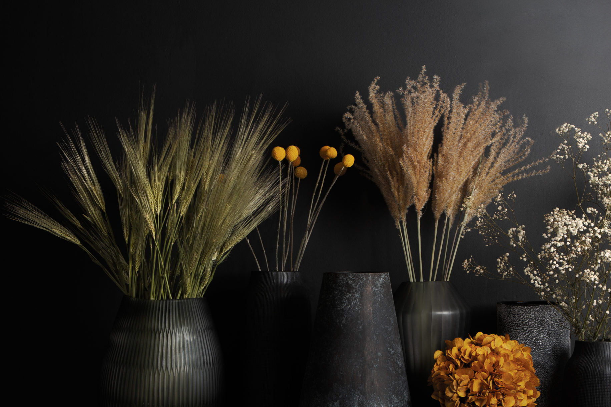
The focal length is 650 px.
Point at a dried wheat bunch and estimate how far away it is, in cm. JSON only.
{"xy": [166, 197], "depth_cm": 116.3}
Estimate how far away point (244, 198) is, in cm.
109.2
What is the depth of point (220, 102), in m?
1.327
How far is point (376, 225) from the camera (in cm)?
131.3
